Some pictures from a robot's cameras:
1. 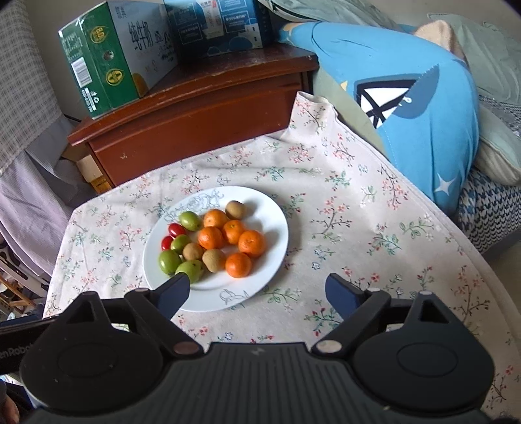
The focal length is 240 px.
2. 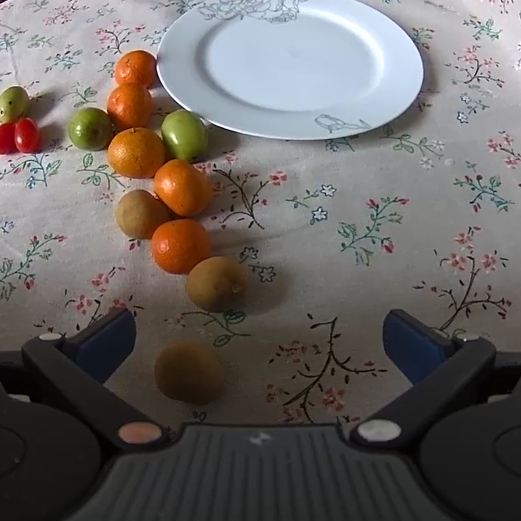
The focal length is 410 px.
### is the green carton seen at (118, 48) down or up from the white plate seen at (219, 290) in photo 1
up

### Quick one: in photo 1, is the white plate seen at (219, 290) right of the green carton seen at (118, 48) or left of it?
right

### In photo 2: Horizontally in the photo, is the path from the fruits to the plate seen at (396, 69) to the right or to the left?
right

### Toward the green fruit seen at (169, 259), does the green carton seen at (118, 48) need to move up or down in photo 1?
down

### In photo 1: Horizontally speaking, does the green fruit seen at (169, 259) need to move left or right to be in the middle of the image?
right

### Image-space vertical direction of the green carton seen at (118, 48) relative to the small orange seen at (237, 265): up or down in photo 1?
up

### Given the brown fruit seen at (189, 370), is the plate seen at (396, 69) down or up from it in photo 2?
up

